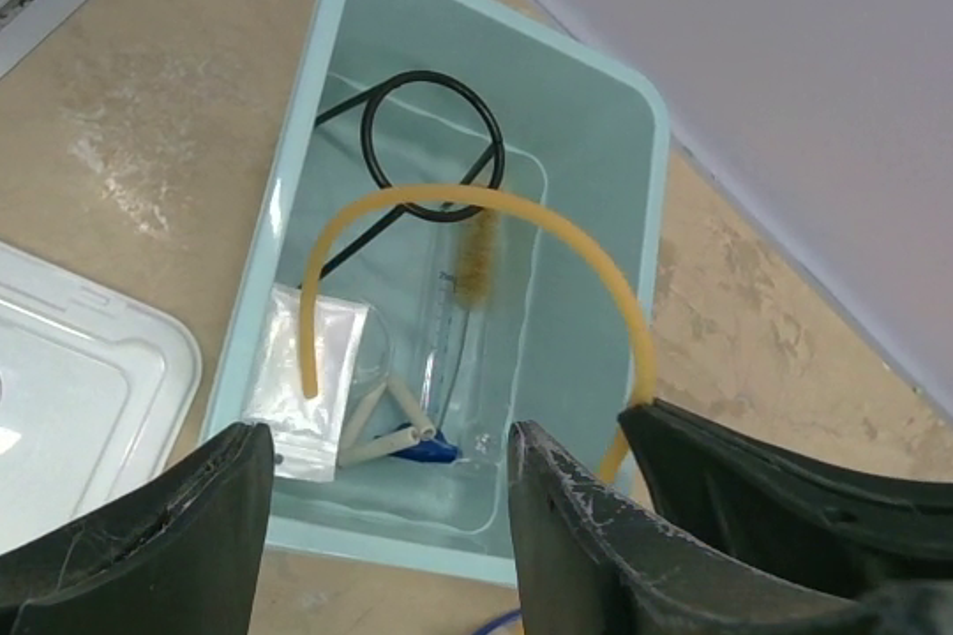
1. I want to know the distance between the gripper fingertips and the teal tub located at (x=611, y=143). Give it in centimetres. Digits only.
36.2
